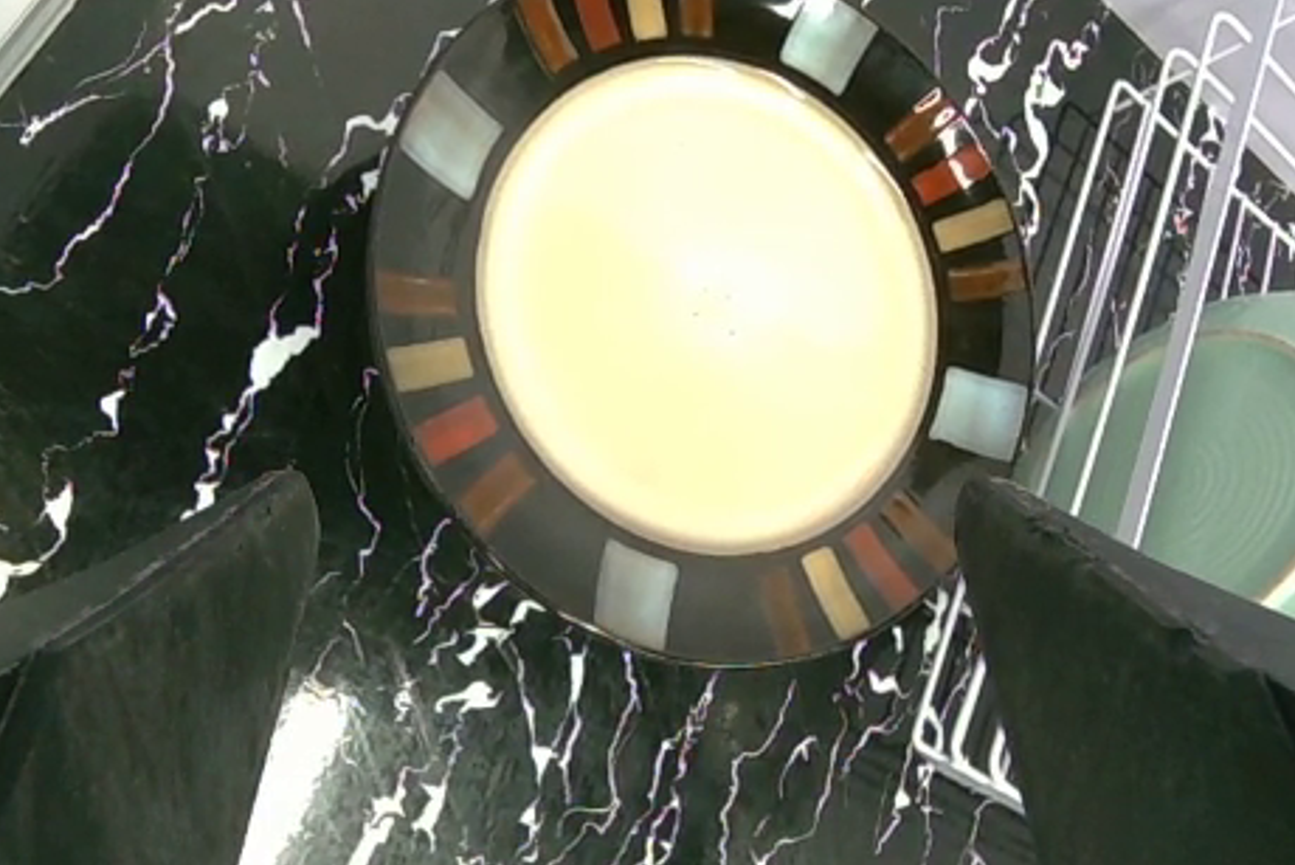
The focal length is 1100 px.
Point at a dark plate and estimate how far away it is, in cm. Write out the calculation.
Pixel: (750, 607)
Opposite edges: (393, 152), (1010, 461)
Size in the image = √((1010 - 393)² + (461 - 152)²) = 690 px
Physical size ≈ 21.8 cm
Distance from the camera = focal length × physical size / size in the image = 1100 × 21.8 / 690 = 34.8 cm
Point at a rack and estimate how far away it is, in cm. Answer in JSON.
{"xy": [1268, 164], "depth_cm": 66.1}
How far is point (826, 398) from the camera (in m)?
0.36
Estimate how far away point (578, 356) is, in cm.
32.6
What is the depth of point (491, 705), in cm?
38.8
